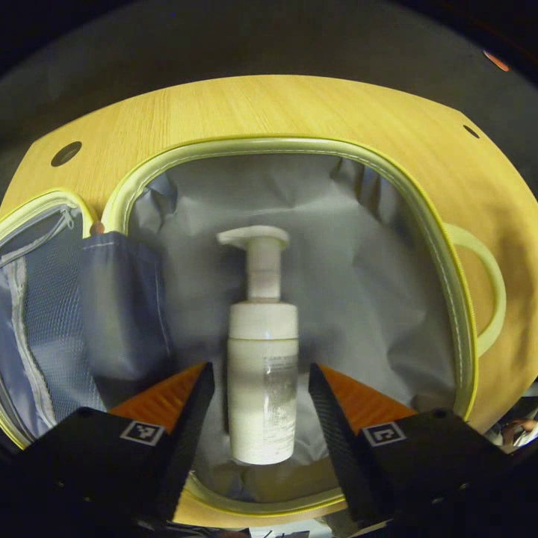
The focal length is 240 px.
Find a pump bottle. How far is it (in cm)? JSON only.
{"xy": [262, 373], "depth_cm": 12.8}
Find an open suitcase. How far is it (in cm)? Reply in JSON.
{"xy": [299, 146], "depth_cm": 15.8}
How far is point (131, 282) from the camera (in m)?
0.13
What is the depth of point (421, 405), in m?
0.15
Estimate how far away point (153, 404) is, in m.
0.09
